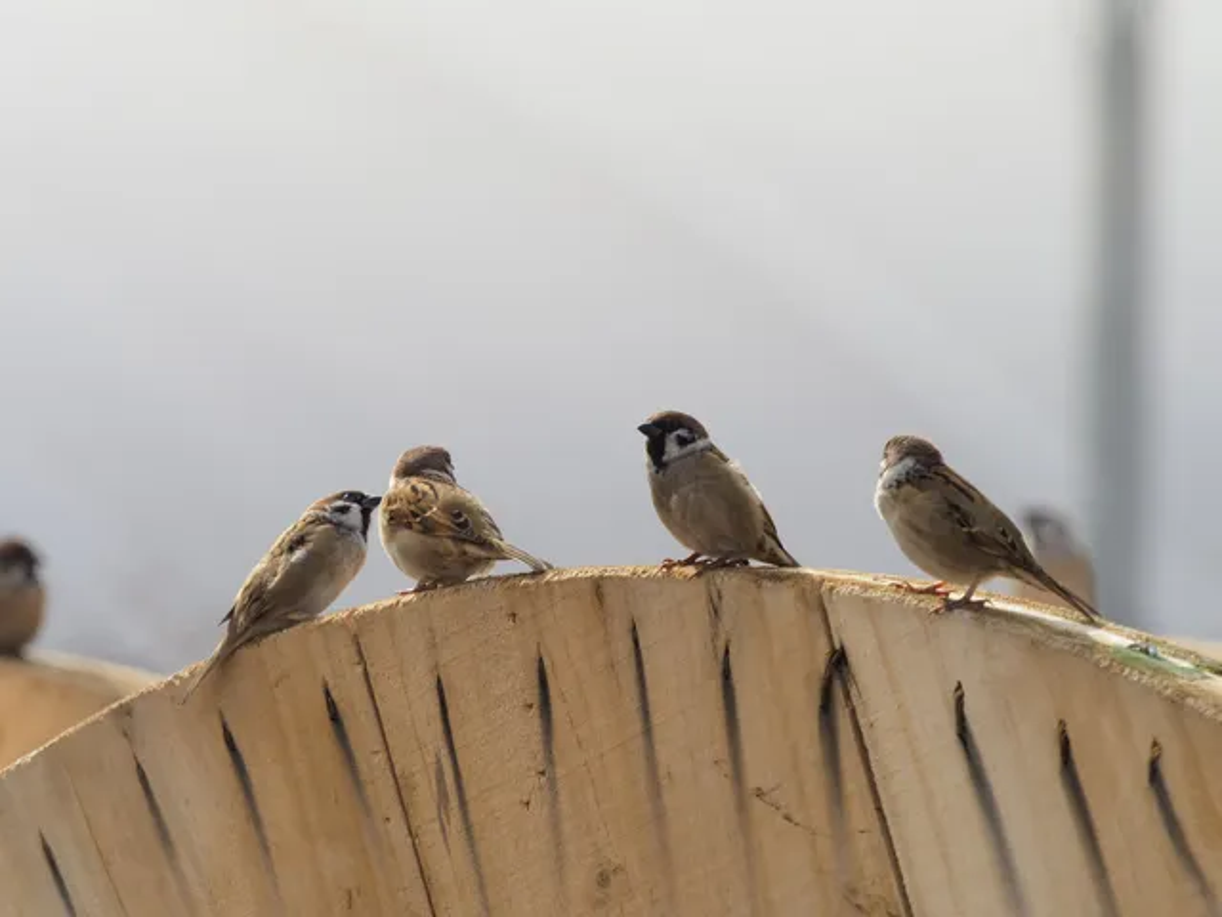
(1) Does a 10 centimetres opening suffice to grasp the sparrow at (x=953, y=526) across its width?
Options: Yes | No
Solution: Yes
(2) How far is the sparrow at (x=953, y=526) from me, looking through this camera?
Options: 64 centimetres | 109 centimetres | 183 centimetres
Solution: 109 centimetres
